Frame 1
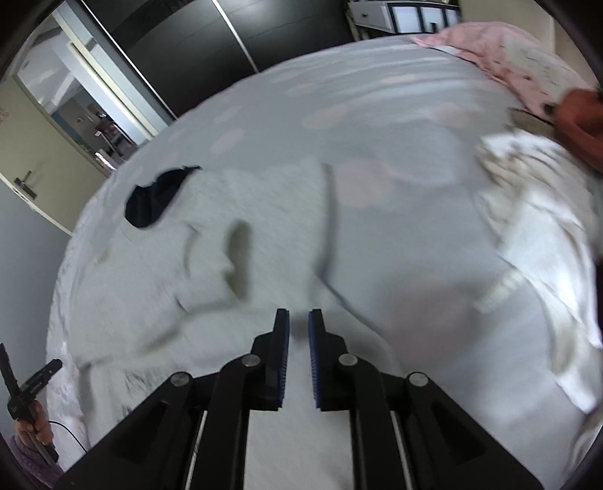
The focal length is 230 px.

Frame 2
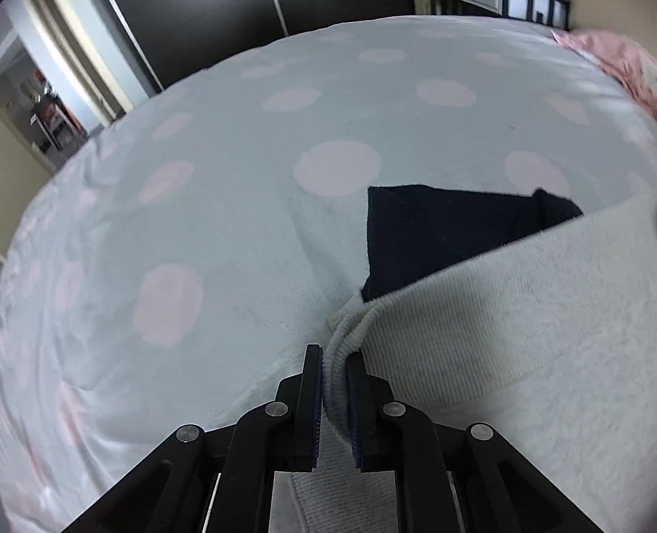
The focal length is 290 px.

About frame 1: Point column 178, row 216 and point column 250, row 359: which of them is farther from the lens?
point column 178, row 216

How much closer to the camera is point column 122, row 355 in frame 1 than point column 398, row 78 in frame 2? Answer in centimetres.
15.0

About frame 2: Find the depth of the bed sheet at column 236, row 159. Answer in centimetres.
33.7

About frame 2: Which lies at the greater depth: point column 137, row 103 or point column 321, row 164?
point column 137, row 103

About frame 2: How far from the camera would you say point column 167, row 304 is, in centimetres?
24.8

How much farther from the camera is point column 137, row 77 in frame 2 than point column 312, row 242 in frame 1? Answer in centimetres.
79.4

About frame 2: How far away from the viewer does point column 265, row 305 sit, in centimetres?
22.5

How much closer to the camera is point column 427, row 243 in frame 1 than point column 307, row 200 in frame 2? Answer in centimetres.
10.1

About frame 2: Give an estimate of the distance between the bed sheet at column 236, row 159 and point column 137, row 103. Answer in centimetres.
139.2

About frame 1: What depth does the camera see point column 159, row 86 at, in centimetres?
112.1

